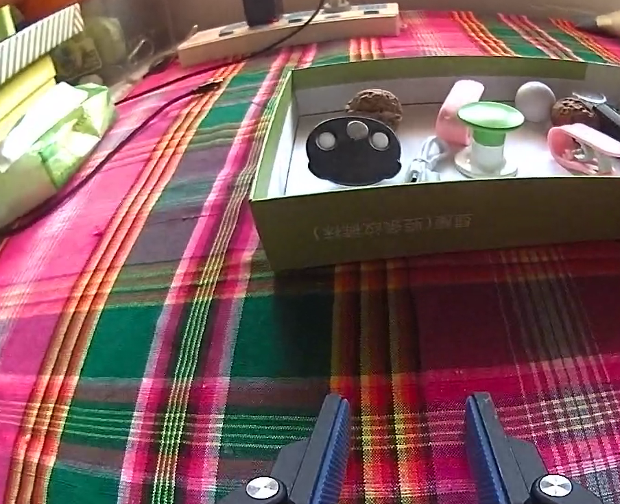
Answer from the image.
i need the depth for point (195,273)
Approximately 188 mm

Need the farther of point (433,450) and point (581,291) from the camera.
Point (581,291)

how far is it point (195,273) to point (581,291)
Approximately 165 mm

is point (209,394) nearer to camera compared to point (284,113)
Yes

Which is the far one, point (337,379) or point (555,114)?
Point (555,114)

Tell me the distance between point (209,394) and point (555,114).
Approximately 232 mm

